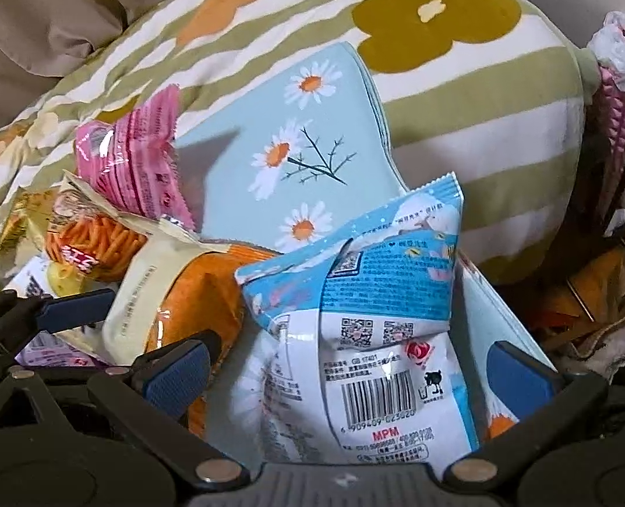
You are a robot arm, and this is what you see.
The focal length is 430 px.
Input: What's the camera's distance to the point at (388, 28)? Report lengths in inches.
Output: 23.4 inches
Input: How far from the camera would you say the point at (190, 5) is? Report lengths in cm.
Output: 90.7 centimeters
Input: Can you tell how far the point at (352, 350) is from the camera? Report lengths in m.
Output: 0.145 meters
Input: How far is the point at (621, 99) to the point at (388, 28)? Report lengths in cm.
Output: 41.3 centimeters
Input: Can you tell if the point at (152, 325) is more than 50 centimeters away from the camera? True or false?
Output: false
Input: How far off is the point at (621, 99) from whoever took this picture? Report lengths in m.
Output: 0.558 meters
